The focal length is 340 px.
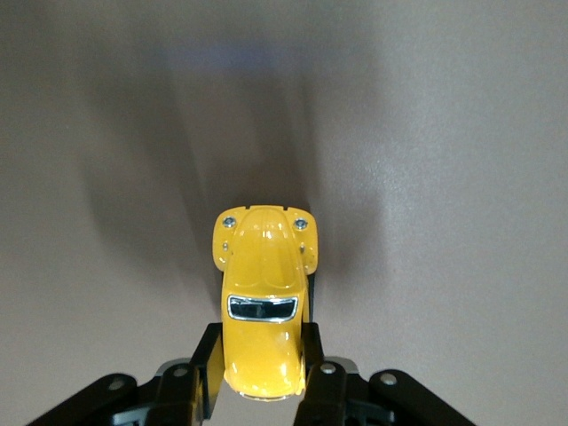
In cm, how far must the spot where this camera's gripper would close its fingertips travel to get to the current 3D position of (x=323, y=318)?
3.3

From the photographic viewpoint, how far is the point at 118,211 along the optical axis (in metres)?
0.165

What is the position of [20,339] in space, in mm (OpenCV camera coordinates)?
(-151, 71, 194)

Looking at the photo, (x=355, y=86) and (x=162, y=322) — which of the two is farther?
(x=162, y=322)

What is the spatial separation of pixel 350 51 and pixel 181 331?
0.160 metres

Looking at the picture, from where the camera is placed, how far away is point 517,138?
140mm

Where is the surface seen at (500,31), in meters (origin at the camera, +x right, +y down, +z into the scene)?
(0.081, -0.069, 0.128)

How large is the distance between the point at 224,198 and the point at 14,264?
0.389 feet

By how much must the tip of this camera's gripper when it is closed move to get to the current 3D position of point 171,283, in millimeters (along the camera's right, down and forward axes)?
(-48, -24, 12)

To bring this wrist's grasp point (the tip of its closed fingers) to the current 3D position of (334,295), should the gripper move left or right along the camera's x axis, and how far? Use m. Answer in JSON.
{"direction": "right", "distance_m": 0.035}

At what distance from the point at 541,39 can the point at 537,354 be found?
0.483 feet

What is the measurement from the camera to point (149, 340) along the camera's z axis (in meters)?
0.188

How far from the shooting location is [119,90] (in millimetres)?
149

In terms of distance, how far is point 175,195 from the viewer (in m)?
0.163

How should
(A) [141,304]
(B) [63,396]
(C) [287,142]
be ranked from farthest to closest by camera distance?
(B) [63,396] → (A) [141,304] → (C) [287,142]

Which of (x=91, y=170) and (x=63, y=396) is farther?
(x=63, y=396)

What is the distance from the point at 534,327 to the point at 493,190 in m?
0.077

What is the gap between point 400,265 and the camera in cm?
16.2

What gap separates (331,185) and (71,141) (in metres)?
0.119

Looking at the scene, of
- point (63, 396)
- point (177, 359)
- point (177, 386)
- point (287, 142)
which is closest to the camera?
point (177, 386)

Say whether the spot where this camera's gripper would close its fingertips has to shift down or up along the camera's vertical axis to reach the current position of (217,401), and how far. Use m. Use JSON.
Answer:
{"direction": "down", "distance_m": 0.051}

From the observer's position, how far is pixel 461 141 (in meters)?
0.142

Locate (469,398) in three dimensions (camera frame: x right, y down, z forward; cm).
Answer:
(10.0, 10.0, 18.5)

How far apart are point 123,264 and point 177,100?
0.284 feet

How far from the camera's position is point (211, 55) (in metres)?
0.141

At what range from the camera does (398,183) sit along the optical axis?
0.150 m

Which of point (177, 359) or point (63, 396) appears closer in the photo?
point (177, 359)
